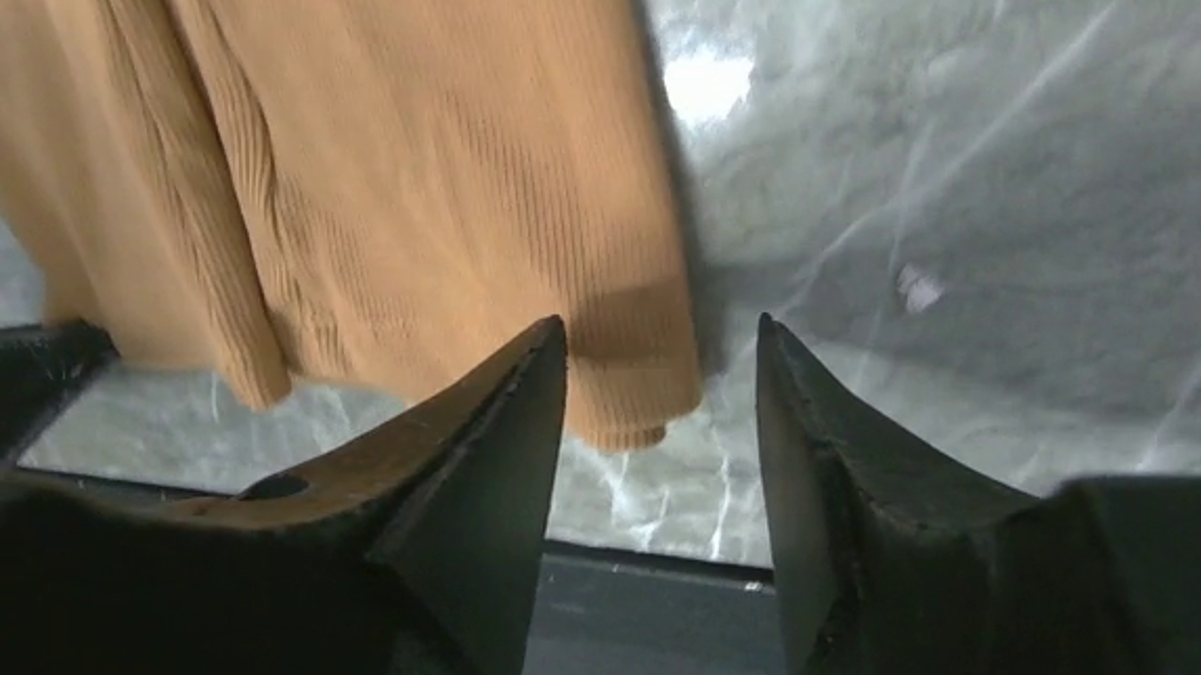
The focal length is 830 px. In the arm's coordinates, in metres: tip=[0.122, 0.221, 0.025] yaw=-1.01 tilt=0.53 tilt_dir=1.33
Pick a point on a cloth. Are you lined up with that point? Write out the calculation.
Cloth: at (328, 120)
Spot straight below the gripper: (680, 315)
Error right in the picture ≈ -0.080 m
Error up in the picture ≈ 0.028 m
Picture right, in the arm's axes = (cos(yaw), sin(yaw)) = (cos(-1.01), sin(-1.01)) = (0.532, -0.847)
Picture up, in the arm's axes = (-sin(yaw), cos(yaw)) = (0.847, 0.532)
Move = error right × picture right + error up × picture up = -0.080 × (0.532, -0.847) + 0.028 × (0.847, 0.532) = (-0.019, 0.083) m
Goal = tip + move = (0.122, 0.221) + (-0.019, 0.083) = (0.103, 0.304) m
Length of the move = √((-0.019)² + 0.083²) = 0.085 m
Lined up (within 0.02 m)? 0.085 ≥ 0.02, so no
